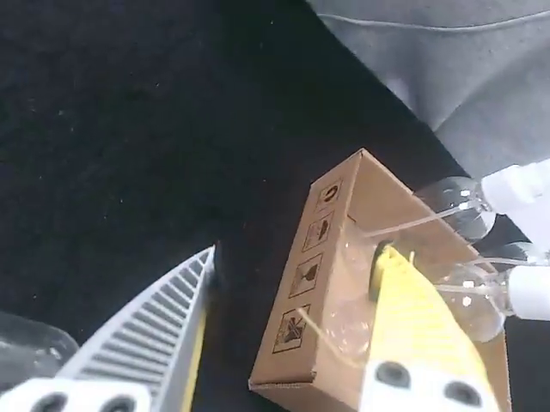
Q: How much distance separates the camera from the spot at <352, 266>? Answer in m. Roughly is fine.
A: 0.28
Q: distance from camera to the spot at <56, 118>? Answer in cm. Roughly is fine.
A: 20
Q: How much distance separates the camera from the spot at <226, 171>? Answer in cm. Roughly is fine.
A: 25
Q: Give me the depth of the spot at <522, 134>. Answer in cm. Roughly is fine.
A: 43
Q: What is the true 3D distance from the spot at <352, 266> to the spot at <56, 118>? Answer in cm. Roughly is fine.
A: 21
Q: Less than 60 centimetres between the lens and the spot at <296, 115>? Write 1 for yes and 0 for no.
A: 1
